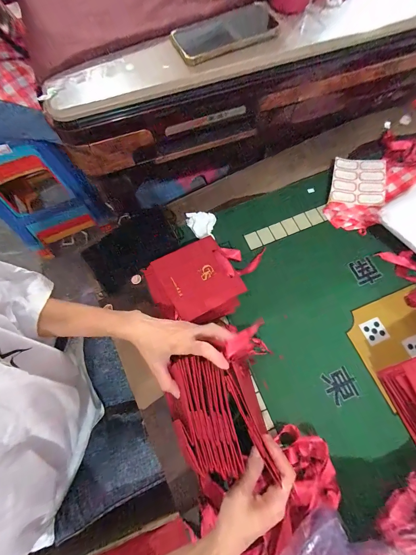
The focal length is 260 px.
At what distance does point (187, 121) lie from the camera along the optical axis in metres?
0.447

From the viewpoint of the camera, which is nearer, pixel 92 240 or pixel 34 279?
pixel 34 279

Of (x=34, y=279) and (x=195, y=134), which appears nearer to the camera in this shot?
(x=34, y=279)

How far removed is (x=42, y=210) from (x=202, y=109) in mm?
800

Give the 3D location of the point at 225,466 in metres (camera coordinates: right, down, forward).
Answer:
(0.021, 0.231, 0.320)

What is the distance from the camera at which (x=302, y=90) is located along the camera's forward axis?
1.524 ft

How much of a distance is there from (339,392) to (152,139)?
1.828 ft

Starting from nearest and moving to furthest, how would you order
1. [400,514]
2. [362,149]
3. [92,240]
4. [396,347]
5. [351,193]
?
[400,514]
[396,347]
[351,193]
[362,149]
[92,240]

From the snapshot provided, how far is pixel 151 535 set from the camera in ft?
1.532

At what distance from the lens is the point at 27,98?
0.619 metres

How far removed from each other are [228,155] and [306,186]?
20.4 centimetres

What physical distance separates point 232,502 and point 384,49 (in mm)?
737

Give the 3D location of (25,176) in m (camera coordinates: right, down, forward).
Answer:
(-0.589, -0.326, 0.842)

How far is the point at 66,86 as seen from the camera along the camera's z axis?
1.256ft

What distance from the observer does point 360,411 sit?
497 mm

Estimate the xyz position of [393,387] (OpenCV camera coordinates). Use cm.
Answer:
(31.5, 18.7, 44.4)

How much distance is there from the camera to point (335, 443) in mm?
488

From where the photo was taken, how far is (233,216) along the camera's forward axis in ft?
1.977

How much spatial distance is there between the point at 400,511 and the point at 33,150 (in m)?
1.119

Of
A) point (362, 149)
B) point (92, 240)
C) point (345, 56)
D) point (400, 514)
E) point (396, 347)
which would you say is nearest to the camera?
point (400, 514)

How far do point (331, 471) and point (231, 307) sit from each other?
302mm

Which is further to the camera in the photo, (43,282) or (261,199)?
(261,199)

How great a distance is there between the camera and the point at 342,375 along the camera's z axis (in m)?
0.480
